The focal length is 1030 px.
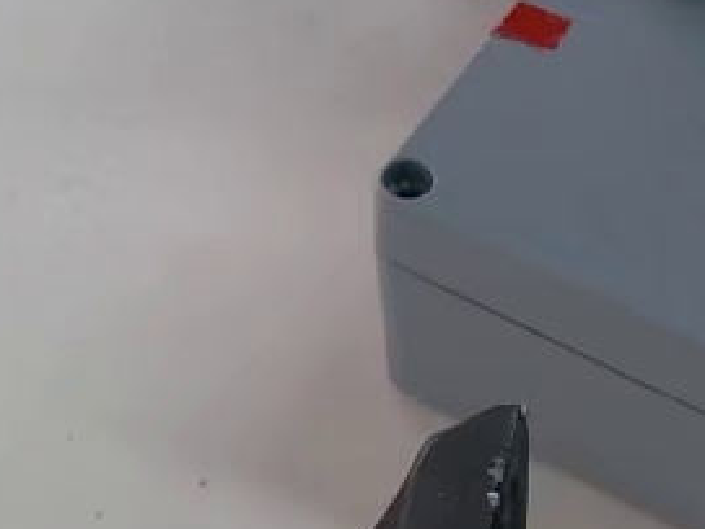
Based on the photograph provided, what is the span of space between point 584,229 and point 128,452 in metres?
0.089

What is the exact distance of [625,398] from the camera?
14.8 cm

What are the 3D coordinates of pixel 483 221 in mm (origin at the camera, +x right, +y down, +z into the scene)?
(18, -6, 143)

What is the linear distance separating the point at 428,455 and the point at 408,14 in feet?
0.594

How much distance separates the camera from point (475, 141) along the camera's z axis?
152mm

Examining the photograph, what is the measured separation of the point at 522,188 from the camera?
0.481 feet

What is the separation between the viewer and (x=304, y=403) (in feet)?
0.608

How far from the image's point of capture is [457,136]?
153mm

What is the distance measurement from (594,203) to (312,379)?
6.7 centimetres

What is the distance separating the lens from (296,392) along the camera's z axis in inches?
7.34

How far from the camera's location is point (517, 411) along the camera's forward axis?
0.092 m

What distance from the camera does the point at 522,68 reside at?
0.527ft

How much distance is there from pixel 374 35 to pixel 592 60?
0.300ft

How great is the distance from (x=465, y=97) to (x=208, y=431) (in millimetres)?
73

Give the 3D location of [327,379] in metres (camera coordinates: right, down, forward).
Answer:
(-0.004, 0.021, 0.188)

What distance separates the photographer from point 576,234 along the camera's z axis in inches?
5.56

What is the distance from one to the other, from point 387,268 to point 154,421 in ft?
0.179

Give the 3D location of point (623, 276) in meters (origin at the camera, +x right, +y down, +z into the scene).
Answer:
(0.037, 0.001, 0.136)
